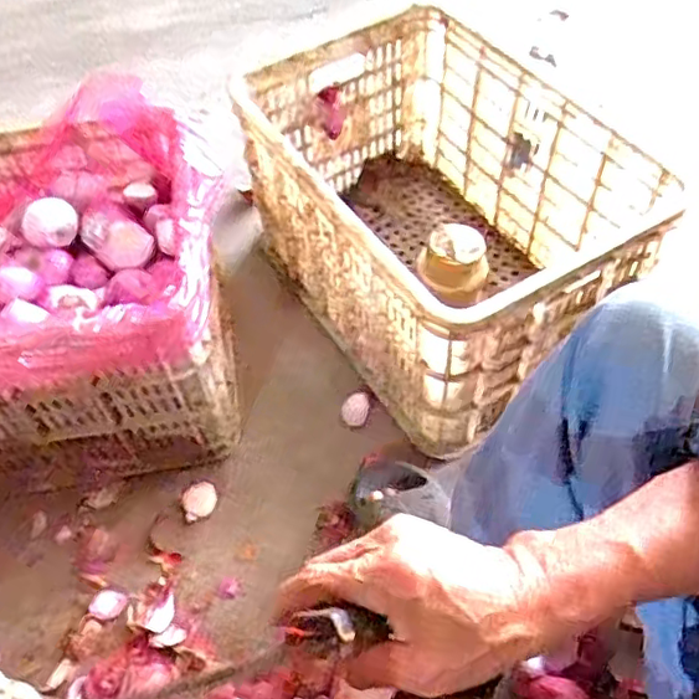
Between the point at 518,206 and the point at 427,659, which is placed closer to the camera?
the point at 427,659

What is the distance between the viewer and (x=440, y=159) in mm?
1191

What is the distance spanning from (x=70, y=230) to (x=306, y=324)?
38.0cm

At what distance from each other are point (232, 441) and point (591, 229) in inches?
21.97

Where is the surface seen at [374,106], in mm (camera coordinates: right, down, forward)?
(39, -384, 1117)

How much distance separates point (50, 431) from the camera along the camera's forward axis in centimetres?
83.3

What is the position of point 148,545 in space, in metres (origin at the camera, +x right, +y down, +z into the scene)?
(-0.248, 0.242, 0.868)

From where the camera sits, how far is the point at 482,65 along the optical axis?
1007 millimetres

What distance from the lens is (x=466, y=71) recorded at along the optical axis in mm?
1039

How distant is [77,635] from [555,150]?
85.5 cm

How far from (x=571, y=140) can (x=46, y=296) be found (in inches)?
27.06

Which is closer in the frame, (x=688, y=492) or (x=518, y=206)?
(x=688, y=492)

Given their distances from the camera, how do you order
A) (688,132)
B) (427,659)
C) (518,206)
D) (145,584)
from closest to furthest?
1. (427,659)
2. (688,132)
3. (145,584)
4. (518,206)

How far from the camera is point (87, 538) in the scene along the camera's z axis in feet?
2.86

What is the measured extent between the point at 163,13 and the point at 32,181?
1.17 meters

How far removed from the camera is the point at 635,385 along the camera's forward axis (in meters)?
0.46

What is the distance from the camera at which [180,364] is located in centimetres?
76.7

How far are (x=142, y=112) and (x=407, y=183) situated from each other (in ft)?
1.63

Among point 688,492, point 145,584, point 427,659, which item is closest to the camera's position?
point 427,659

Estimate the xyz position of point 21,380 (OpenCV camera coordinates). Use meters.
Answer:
(-0.345, 0.033, 0.741)

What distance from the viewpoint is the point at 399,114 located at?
115.4cm

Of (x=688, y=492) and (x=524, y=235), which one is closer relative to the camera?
(x=688, y=492)

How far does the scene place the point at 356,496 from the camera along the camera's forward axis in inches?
34.00
